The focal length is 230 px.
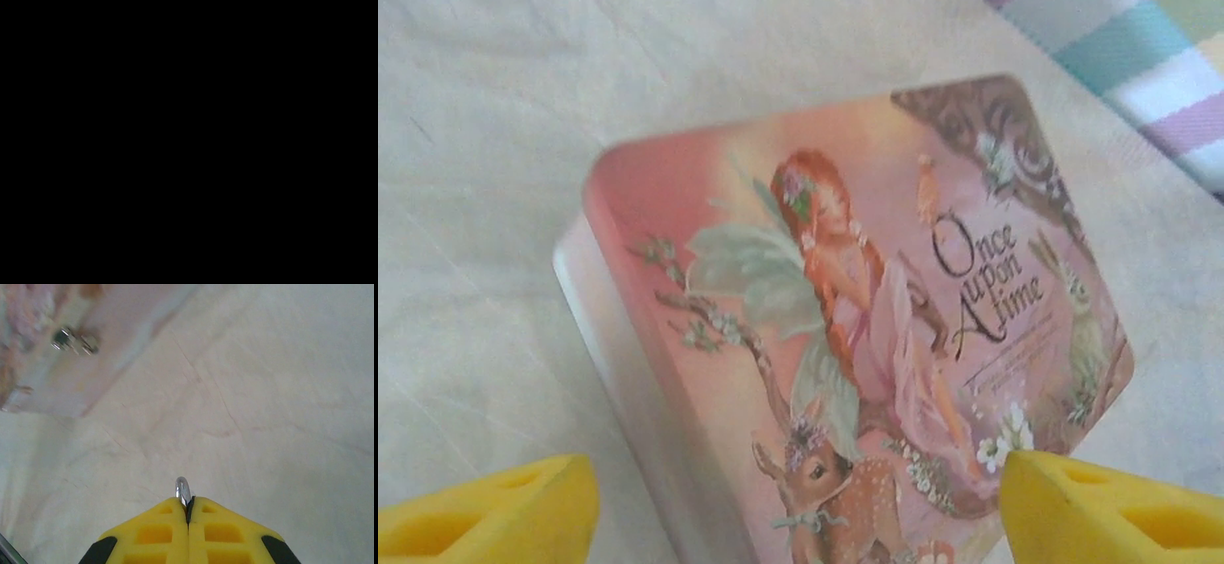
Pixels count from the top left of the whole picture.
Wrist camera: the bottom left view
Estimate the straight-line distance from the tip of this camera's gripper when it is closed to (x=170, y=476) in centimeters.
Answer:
11.4

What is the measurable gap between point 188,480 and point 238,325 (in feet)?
0.43

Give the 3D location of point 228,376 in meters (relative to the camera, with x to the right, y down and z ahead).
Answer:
(0.035, -0.038, 0.179)

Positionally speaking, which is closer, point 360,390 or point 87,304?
point 360,390

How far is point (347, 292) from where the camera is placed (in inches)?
5.39

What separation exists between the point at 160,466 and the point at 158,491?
0.02 metres

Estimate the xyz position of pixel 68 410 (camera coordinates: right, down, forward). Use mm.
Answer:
(-142, -18, 280)

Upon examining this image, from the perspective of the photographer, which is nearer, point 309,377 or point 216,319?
point 309,377

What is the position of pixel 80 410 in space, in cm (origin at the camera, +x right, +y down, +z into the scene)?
(-13.3, -1.8, 29.4)

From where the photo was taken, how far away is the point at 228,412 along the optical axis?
17.7cm

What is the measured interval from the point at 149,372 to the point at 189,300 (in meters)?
0.08

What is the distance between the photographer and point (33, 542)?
35.4cm

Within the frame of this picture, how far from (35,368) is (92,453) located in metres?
0.12

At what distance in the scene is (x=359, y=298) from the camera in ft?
0.44

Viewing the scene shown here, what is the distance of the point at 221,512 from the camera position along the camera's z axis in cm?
7.7

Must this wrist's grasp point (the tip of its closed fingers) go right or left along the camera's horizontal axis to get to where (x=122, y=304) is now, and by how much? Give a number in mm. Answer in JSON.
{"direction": "left", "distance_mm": 52}

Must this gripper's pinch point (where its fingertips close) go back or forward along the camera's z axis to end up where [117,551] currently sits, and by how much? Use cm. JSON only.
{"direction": "back", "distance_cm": 3.5}

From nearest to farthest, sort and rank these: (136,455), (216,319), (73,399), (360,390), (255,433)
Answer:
(360,390) → (255,433) → (216,319) → (136,455) → (73,399)

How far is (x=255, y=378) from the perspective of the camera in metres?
0.17

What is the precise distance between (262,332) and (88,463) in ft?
0.79

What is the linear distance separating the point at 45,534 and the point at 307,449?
37.0 centimetres

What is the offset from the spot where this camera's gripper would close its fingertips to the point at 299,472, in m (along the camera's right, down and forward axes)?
(0.071, -0.005, 0.051)

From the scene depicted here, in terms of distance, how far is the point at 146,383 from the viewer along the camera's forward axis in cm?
23.4

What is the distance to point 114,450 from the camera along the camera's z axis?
255 millimetres

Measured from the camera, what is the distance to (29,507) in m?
0.38

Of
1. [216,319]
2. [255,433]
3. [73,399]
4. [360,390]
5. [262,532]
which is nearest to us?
[262,532]
